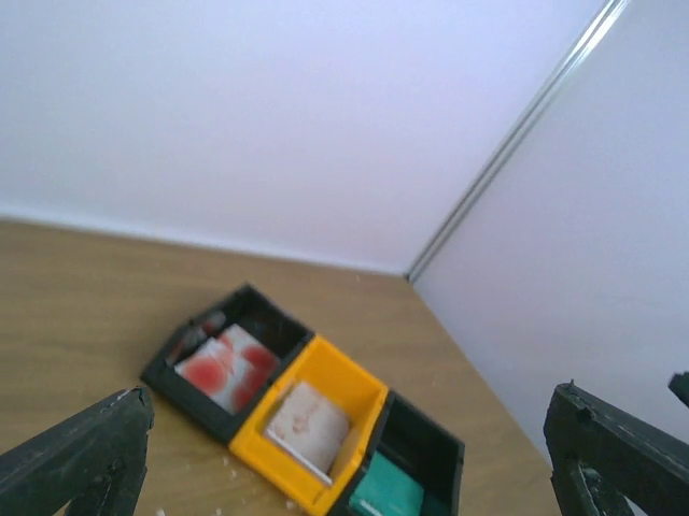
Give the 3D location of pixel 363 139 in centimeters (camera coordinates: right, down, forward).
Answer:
(3.7, -22.2, 76.0)

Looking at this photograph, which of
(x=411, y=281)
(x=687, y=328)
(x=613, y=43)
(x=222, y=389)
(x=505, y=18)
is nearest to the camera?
(x=222, y=389)

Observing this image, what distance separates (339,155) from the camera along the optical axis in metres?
0.760

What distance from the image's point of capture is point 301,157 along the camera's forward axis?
0.726 m

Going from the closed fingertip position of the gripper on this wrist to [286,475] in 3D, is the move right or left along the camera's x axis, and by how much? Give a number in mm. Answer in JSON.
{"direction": "left", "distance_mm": 58}

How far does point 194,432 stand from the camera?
17.93 inches

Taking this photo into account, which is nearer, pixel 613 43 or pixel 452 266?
pixel 613 43

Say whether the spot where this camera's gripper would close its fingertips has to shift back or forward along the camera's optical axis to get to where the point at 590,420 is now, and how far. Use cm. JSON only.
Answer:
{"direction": "back", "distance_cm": 1.9}

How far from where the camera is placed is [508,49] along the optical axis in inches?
30.45

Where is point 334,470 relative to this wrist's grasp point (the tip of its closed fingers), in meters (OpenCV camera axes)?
(-0.010, 0.197, 0.371)

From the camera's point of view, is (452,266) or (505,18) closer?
(505,18)

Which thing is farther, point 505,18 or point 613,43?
point 613,43

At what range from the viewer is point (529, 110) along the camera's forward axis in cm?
89.3

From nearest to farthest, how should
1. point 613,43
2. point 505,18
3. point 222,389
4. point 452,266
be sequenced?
point 222,389 < point 505,18 < point 613,43 < point 452,266

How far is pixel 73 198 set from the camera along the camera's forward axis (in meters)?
0.600

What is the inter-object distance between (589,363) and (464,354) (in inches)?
9.39

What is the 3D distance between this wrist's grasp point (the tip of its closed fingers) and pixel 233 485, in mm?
406

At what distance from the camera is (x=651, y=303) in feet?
2.271

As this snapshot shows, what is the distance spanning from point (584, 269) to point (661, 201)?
0.539 feet

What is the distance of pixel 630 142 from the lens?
2.454 feet

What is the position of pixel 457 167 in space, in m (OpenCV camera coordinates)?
(0.248, -0.208, 0.919)

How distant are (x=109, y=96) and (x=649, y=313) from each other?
87.6 centimetres

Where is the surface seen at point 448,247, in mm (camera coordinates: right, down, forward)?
(256, -36, 1025)

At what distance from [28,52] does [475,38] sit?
65.5cm

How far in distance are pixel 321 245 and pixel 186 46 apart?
0.453m

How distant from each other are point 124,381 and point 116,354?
38 millimetres

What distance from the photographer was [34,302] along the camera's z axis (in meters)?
0.480
